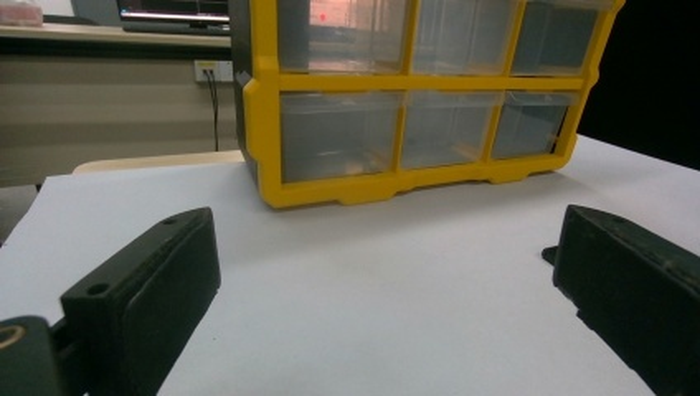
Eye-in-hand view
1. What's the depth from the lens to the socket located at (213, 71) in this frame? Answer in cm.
132.9
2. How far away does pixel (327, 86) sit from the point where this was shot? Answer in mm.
294
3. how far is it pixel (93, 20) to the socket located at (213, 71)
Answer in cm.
80.4
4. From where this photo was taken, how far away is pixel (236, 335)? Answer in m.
0.200
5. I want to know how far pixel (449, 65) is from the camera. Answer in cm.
34.4
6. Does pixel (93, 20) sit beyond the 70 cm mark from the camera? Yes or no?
Yes.
